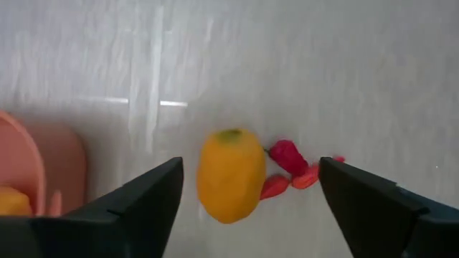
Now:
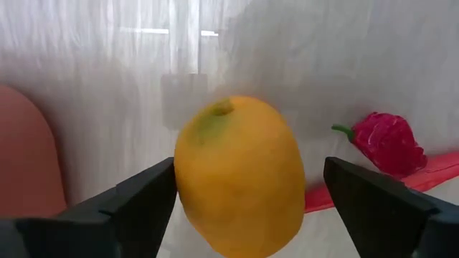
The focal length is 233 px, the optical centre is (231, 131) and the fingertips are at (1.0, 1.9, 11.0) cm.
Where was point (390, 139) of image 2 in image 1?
[288, 151]
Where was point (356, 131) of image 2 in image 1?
[272, 150]
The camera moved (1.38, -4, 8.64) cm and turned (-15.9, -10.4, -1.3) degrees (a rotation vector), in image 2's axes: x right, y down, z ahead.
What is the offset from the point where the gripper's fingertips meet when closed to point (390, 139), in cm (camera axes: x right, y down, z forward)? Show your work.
Match in image 1: (288, 151)
Lens distortion: small
Without the rotation = (288, 151) rotated by (15.9, 10.4, 1.3) degrees = (337, 87)
Parallax in x = 337 - 390 = -53 px
Pixels from centre = 337 - 231 = 106 px
Depth = (focal length * move right - pixels from centre * move ahead) / parallax = (233 * 1.38 - 106 * 8.64) / (-53) = (321.54 - 915.84) / (-53) = -594.3 / (-53) = 11.2 cm
Right of the camera = (x - centre x) * depth / focal length = (390 - 231) * 11.2 / 233 = 7.6 cm
Down from the camera = (y - centre y) * depth / focal length = (139 - 131) * 11.2 / 233 = 0.4 cm
From the fingertips = (right, down, depth) - fingertips = (7.6, 0.4, 11.2) - (1.0, 1.9, 11.0) = (6.6, -1.5, 0.2) cm
Between the fingers? no
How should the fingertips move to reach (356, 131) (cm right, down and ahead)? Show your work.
Match in image 1: (272, 150)
Lens distortion: small
Without the rotation = (272, 150) rotated by (15.9, 10.4, 1.3) degrees = (319, 85)
Parallax in y = 85 - 131 = -46 px
Pixels from centre = 85 - 131 = -46 px
Depth = (focal length * move down - pixels from centre * move ahead) / parallax = (233 * (-4) - (-46) * 8.64) / (-46) = (-932 - (-397.44)) / (-46) = -534.56 / (-46) = 11.6 cm
Right of the camera = (x - centre x) * depth / focal length = (356 - 231) * 11.6 / 233 = 6.2 cm
Down from the camera = (y - centre y) * depth / focal length = (131 - 131) * 11.6 / 233 = 0.0 cm
From the fingertips = (right, down, depth) - fingertips = (6.2, 0.0, 11.6) - (1.0, 1.9, 11.0) = (5.2, -1.9, 0.6) cm
Between the fingers? no
